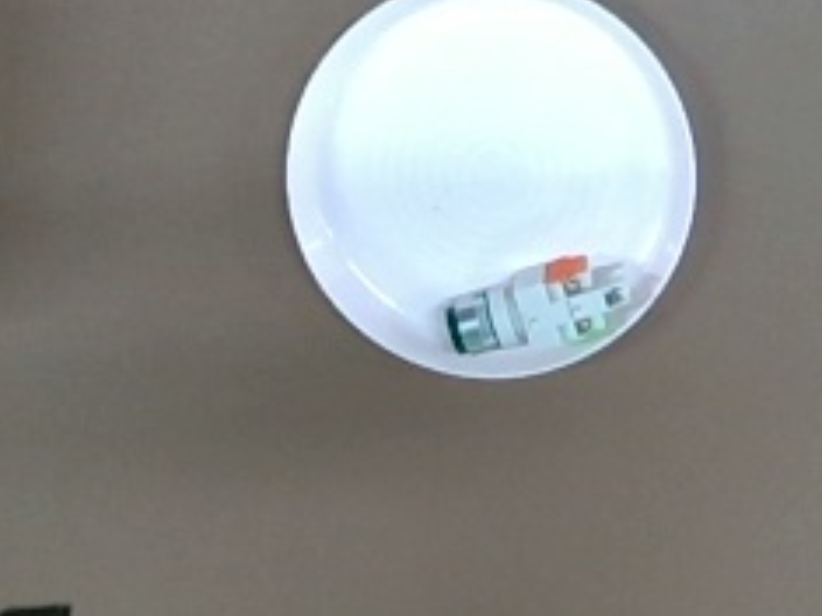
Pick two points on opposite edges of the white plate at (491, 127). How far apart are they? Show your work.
True size ≈ 18.4 cm
Edges: (288, 176), (694, 176)
Apparent size = 694 − 288 = 406 px
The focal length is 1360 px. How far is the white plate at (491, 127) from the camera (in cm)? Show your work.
Distance = focal length × true size ÷ apparent size = 1360 × 18.4 ÷ 406 = 61.6 cm
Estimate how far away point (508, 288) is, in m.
0.62
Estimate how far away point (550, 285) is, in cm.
61.6
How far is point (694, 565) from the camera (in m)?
0.65
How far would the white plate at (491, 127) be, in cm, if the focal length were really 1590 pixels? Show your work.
Distance = focal length × true size ÷ apparent size = 1590 × 18.4 ÷ 406 = 72.1 cm
